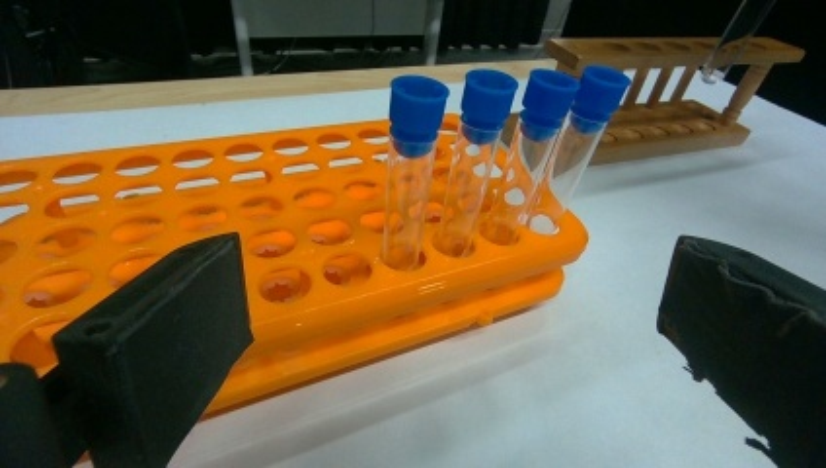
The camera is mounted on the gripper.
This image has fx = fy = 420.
At what distance from the camera does the blue cap at 419,92 appear? I need it in centimeters. Number only. -> 11.8
At what distance from the camera does the orange rack at 102,209 appear? I need it in centimeters. Number only. -> 16.5
At what distance from the camera does the test tube at 489,92 appear? I need it in centimeters. Number only. -> 12.3
What does the blue cap at 419,92 measure lengthwise? I need it in centimeters. Number only. -> 2.2
Would you mind estimating how wide the blue cap at 419,92 is? I need it in centimeters. Number only. -> 1.4
How far would I have to move to get from the orange rack at 102,209 to the blue cap at 419,92 in a straight line? I need it in centimeters. Number only. -> 13.6
